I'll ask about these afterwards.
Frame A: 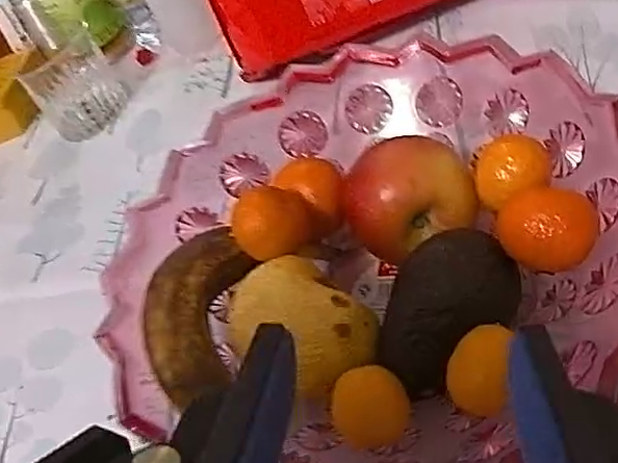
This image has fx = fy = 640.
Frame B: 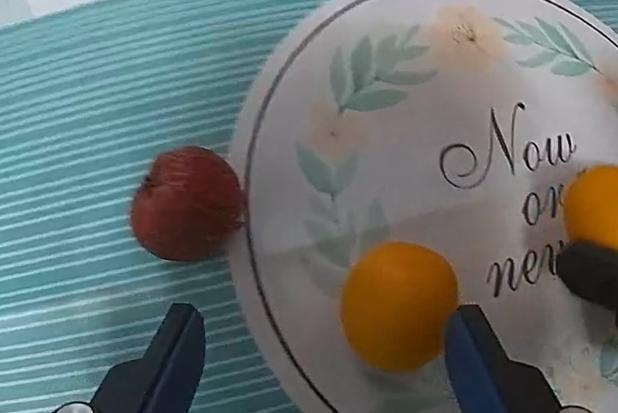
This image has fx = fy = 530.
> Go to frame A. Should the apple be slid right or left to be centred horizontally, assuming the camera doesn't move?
Left
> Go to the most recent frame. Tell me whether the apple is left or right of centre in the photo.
Left
